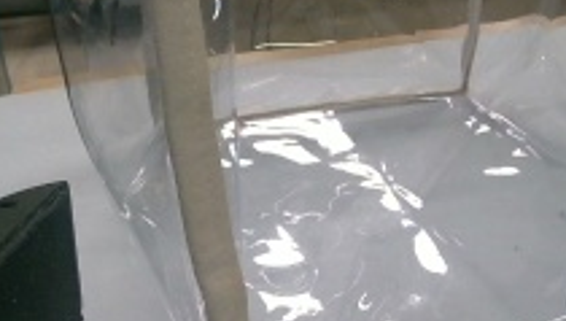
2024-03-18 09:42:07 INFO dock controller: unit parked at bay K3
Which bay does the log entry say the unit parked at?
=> Bay K3
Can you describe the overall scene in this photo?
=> A clear, glossy plastic item with beige trim along its edges sits on a pale surface. Bright reflections shine off the plastic. Part of a dark object shows at the lower left, and there are brown tones in the background.
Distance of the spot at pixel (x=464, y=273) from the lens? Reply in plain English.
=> Roughly 23.2cm from the viewpoint.
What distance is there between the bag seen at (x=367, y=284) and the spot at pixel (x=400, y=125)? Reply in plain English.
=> The distance is about 15.7cm.
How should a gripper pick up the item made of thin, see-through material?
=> Grip it gently by its fabric-like trim, since the thin sheet can crease or slip.
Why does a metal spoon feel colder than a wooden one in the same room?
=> Metal conducts heat away from your hand faster than wood does.
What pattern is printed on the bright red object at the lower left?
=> The object at the lower left is dark, nearly black, rather than bright red.
